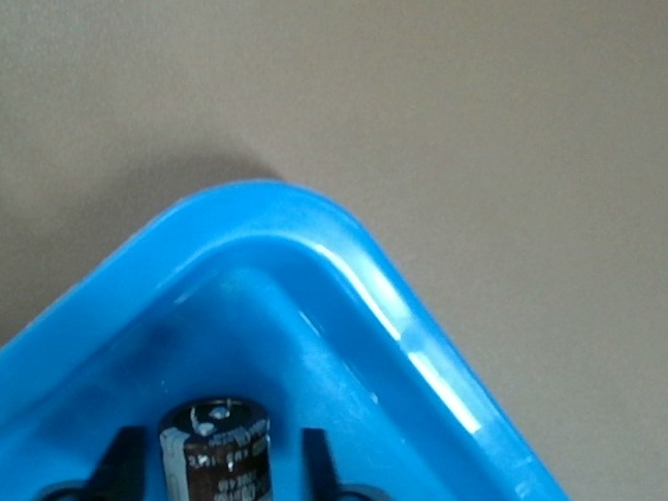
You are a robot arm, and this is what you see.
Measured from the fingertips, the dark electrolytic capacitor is three centimetres away.
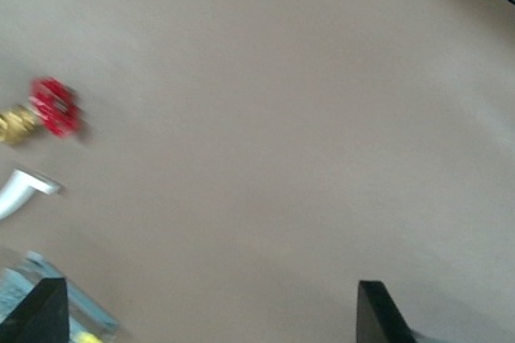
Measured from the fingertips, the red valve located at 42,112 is twenty-eight centimetres away.
